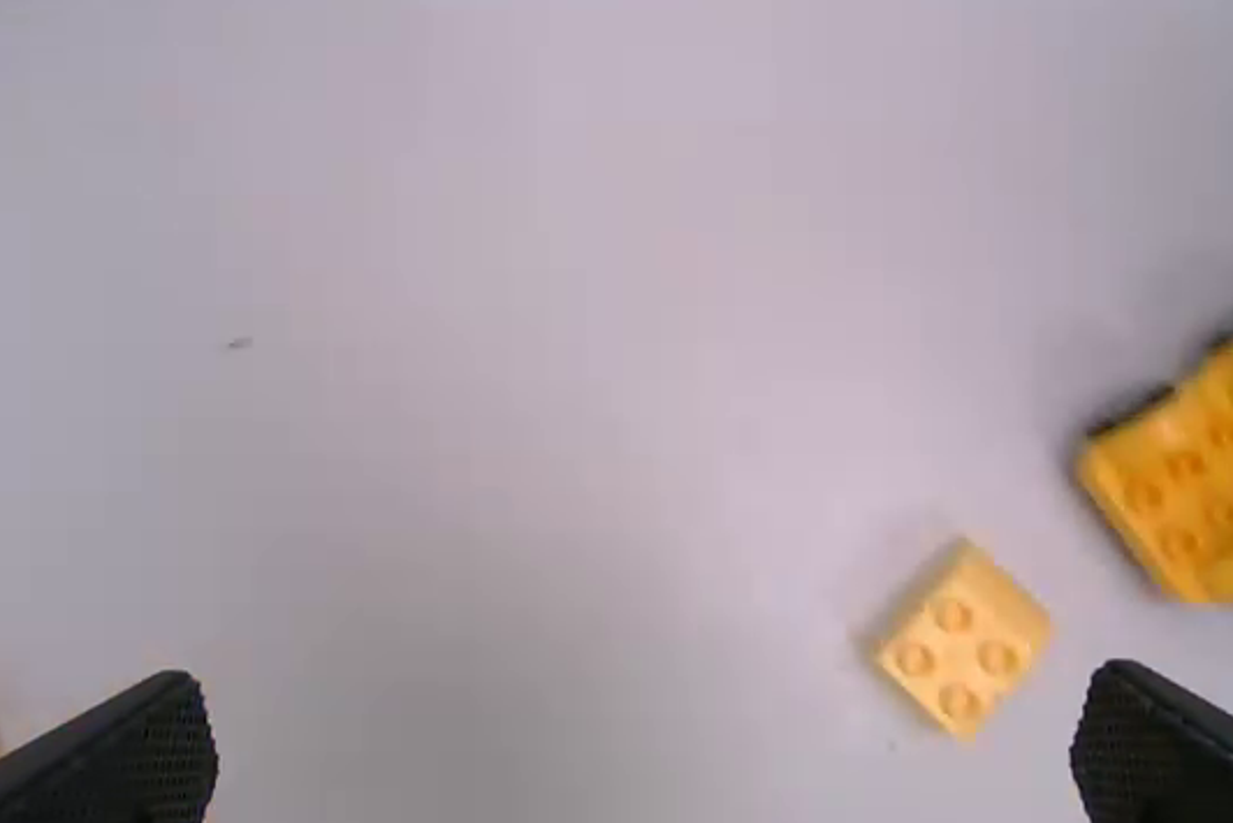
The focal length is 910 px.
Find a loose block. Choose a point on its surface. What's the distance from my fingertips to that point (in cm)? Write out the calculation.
Where the fingertips would meet: pixel (647, 717), depth ≈ 9.5 cm
Loose block: pixel (958, 643), depth ≈ 24.8 cm
Ahead = object depth - fingertip depth = 24.8 - 9.5 = 15.3 cm
Right of the fingertips ≈ 8.6 cm
Down from the fingertips ≈ 3.6 cm
Straight-line distance = √(ahead² + right² + down²) = √(15.3² + 8.6² + 3.6²) = 17.9 cm
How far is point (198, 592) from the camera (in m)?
0.266
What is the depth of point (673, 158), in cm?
29.6
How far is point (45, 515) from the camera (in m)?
0.269
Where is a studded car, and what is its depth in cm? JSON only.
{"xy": [1206, 483], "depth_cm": 25.5}
